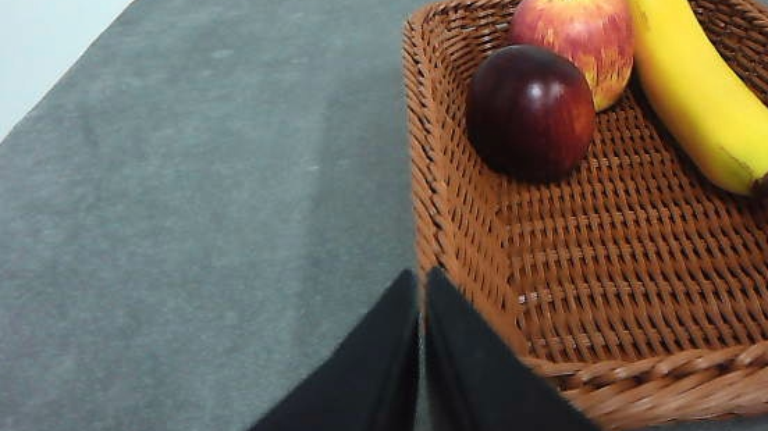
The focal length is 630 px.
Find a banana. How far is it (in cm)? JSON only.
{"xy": [720, 121], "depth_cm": 28.7}
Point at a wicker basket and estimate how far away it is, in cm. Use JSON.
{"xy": [667, 298], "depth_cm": 25.2}
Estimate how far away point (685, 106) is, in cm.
30.8
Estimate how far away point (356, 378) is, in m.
0.08
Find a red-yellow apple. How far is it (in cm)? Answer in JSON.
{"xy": [573, 17], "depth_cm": 33.1}
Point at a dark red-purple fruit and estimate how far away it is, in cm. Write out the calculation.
Location: (530, 103)
Edges: (530, 46), (530, 181)
Apparent span = 181 − 46 = 135 px
True span ≈ 6.7 cm
Depth = focal length × true span / apparent span = 630 × 6.7 / 135 = 31.3 cm
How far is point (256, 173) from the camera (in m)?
0.37
